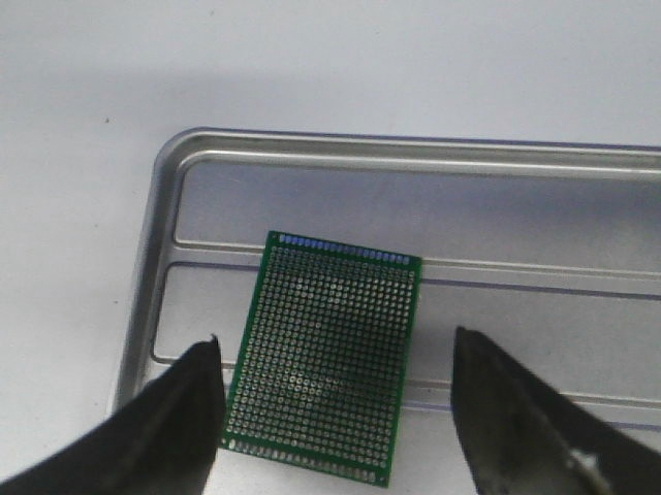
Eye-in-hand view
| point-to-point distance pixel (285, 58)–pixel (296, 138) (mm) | 46 |
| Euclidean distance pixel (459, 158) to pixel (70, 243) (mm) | 161 |
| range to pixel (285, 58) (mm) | 228 |
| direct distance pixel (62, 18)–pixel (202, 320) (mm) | 164 |
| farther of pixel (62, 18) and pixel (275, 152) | pixel (62, 18) |
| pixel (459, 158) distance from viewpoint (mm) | 204 |
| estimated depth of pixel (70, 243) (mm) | 208 |
